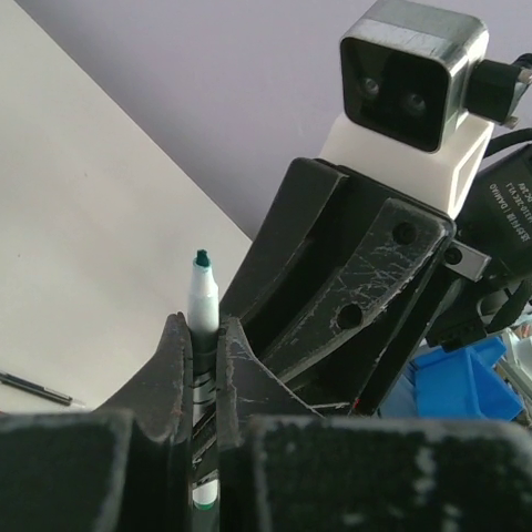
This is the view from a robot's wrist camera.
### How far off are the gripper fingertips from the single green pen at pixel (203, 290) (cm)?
3.2 centimeters

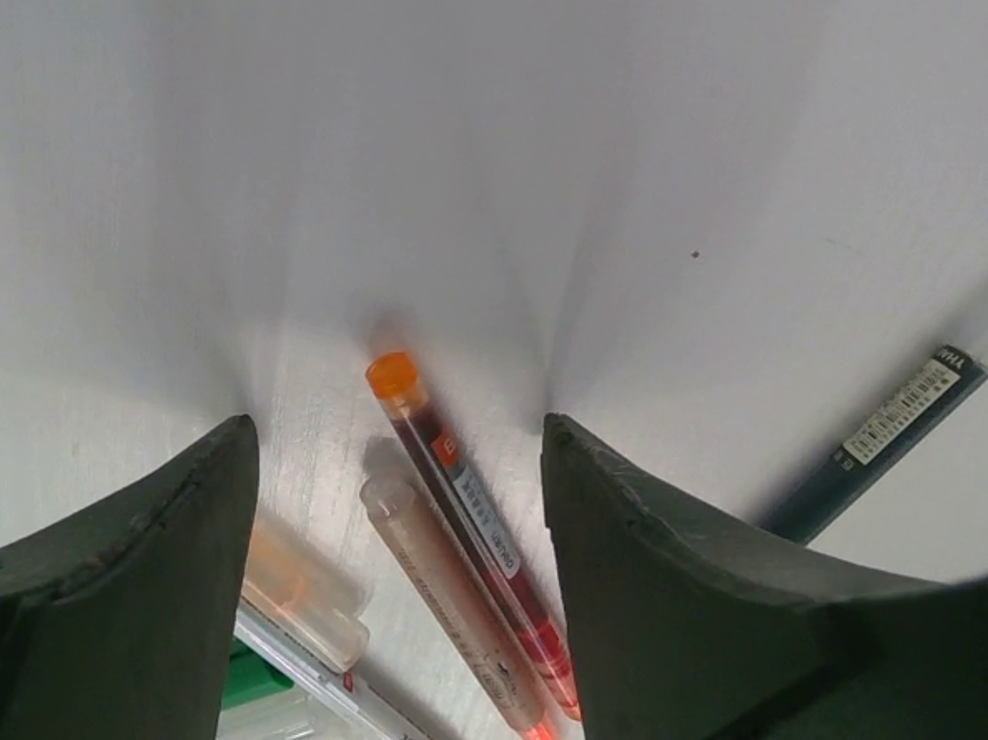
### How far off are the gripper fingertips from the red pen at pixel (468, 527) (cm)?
3.0 centimeters

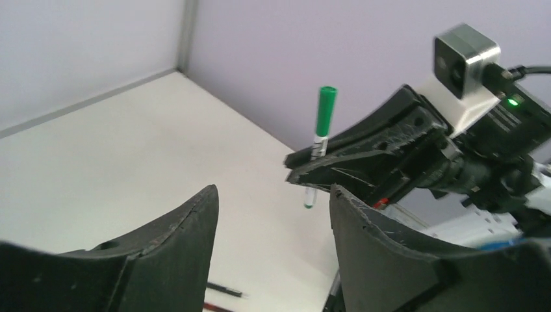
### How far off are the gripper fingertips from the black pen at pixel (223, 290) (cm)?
42.5 centimeters

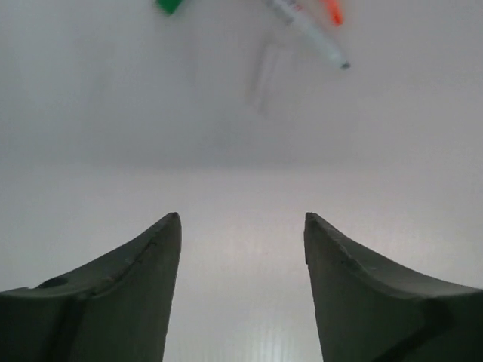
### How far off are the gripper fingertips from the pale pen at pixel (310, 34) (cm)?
11.8 centimeters

